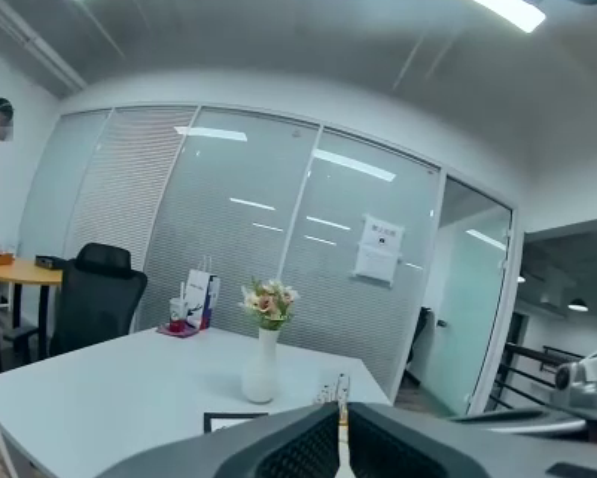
> Camera distance of the spot at pixel [499, 389]?
about 4.3 feet
> Find the depth of the spot at pixel [362, 94].
about 6.4 feet
> I'd like to know the distance between the spot at pixel [419, 349] and the spot at pixel [171, 160].
about 11.5 feet
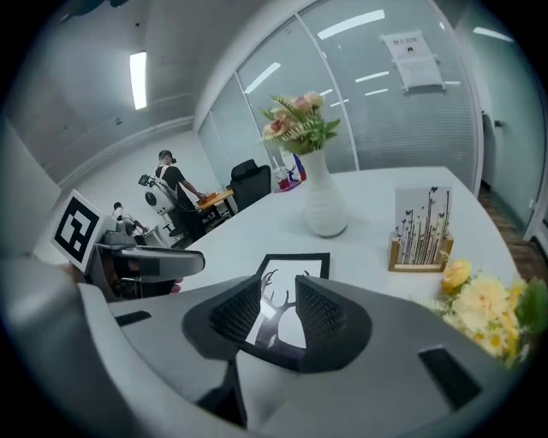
> Camera distance of the spot at pixel [342, 140]?
about 3.3 feet
> Find the depth of the spot at pixel [169, 190].
about 4.6 feet
> I'd like to know the distance between the spot at pixel [169, 190] and the spot at pixel [330, 178].
about 6.3 feet
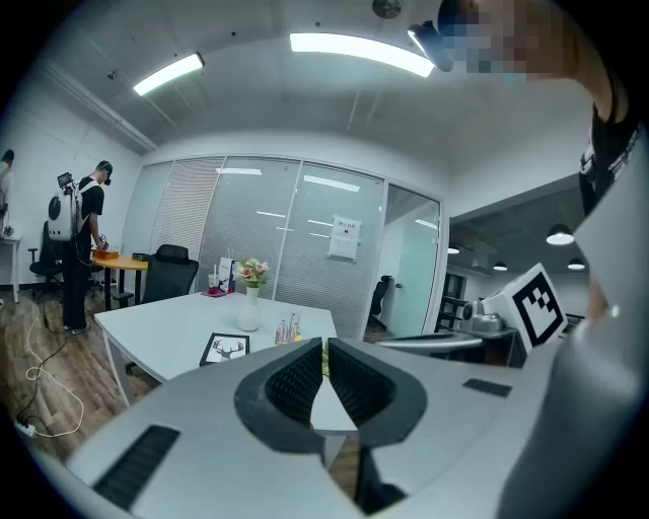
> Camera distance of the spot at pixel [242, 266]?
about 2.1 feet
> Find the depth of the spot at pixel [218, 213].
about 5.6 feet
> I'd like to know the distance between the spot at pixel [242, 266] and the spot at pixel [402, 323].
about 8.3 feet
